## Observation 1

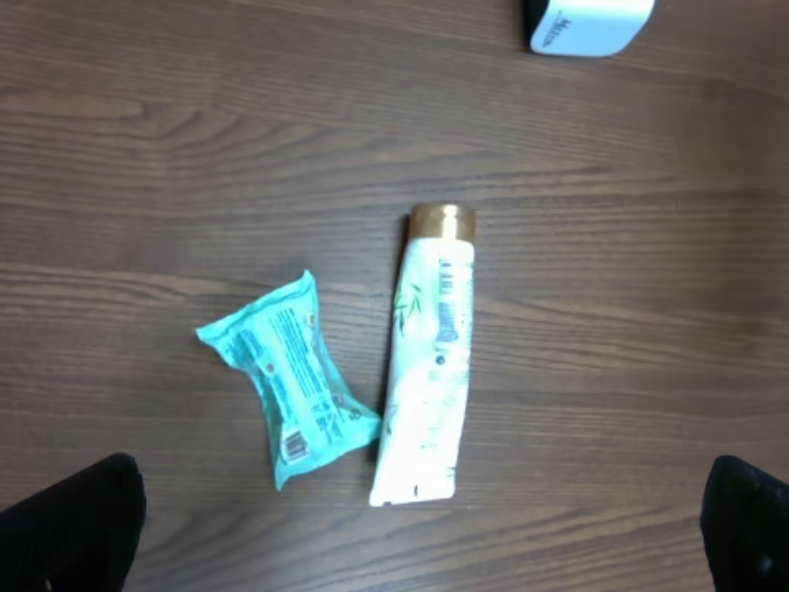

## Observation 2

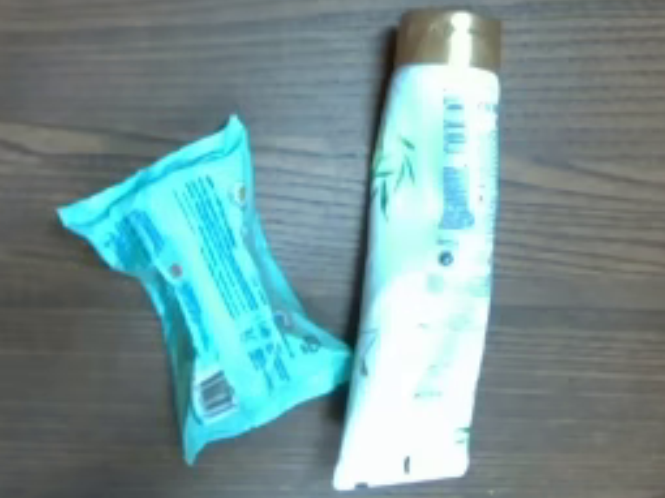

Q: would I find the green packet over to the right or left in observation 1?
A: left
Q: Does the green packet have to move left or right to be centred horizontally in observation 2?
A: right
